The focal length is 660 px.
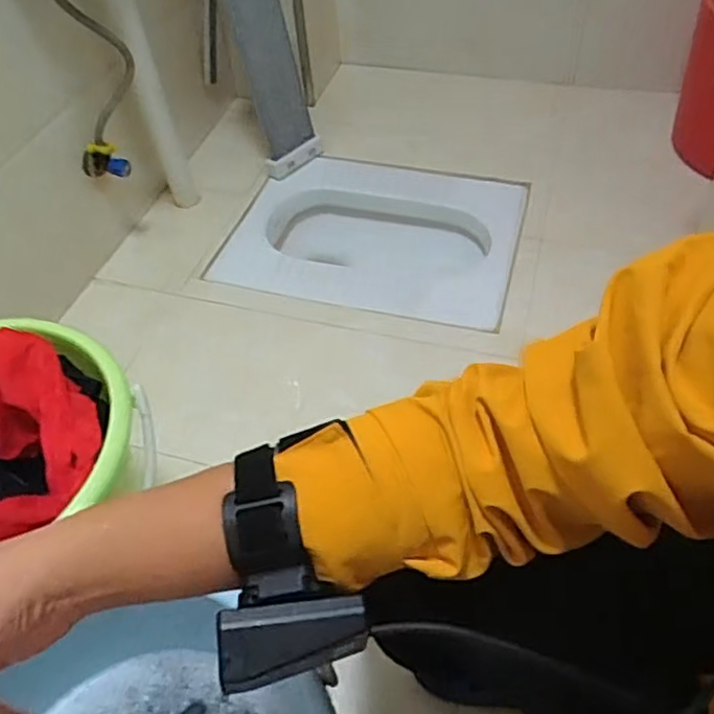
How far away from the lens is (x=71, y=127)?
1046 millimetres

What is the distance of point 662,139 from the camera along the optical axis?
1.407 m

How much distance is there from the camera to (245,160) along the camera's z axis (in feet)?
4.309

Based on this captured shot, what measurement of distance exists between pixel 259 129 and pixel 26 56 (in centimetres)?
47.0

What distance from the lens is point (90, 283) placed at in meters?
1.135

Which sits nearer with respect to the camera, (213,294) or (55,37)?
(55,37)

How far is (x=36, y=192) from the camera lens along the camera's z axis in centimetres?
103.7

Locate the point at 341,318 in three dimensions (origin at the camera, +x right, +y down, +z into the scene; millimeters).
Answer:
(-25, -66, 1097)

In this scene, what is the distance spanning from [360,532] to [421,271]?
913mm

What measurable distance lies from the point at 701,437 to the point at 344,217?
1.154m

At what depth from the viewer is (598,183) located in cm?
148.3

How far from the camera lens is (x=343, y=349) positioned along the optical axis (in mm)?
1045

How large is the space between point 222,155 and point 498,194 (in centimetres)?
55.4

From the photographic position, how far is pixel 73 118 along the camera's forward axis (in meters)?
1.039

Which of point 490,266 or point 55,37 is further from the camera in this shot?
point 490,266

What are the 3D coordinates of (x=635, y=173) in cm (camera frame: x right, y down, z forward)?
(62.7, -41.6, 145.9)

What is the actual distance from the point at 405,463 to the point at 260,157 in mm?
1109

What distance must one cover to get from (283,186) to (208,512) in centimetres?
108.7

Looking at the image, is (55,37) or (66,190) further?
(66,190)

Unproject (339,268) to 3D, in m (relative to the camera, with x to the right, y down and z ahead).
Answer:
(-0.031, -0.161, 1.181)

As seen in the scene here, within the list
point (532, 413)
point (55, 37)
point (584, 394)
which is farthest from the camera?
point (55, 37)

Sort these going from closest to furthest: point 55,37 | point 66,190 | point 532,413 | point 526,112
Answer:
point 532,413 → point 55,37 → point 66,190 → point 526,112

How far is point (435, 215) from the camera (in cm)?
128.1
